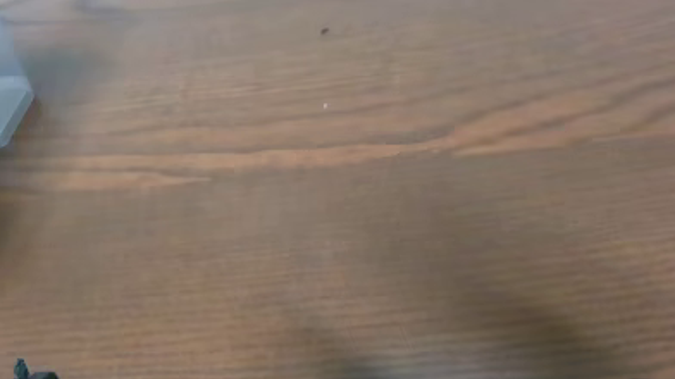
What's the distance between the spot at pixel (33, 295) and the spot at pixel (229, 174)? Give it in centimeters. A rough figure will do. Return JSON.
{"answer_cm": 12}
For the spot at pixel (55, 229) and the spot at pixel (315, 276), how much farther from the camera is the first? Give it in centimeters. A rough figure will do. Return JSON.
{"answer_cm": 4}
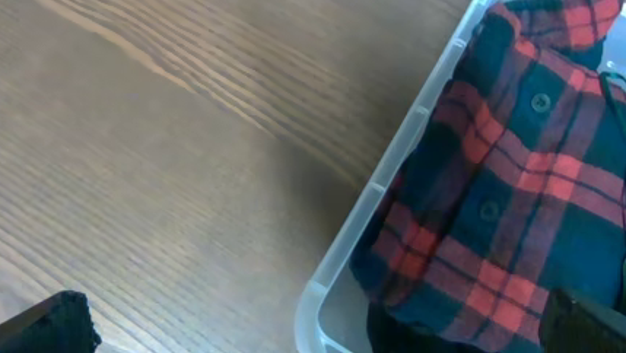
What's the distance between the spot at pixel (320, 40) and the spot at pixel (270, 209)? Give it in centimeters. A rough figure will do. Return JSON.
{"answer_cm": 16}
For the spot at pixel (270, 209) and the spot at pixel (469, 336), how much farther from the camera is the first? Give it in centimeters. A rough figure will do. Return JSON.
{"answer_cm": 12}
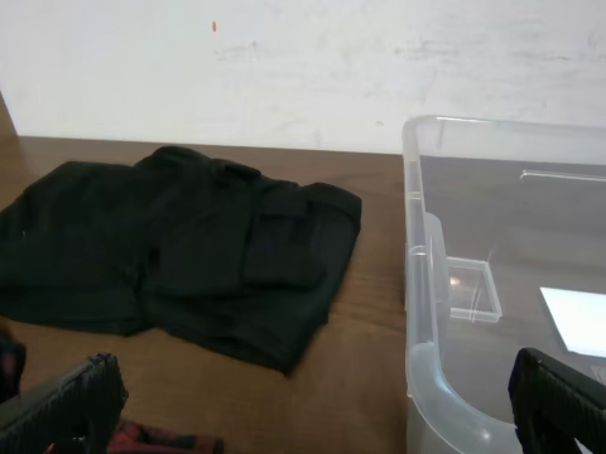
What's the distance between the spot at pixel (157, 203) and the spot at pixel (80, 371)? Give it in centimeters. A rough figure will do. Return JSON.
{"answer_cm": 29}
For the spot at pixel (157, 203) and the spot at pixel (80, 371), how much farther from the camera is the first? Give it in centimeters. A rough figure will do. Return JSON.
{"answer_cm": 28}
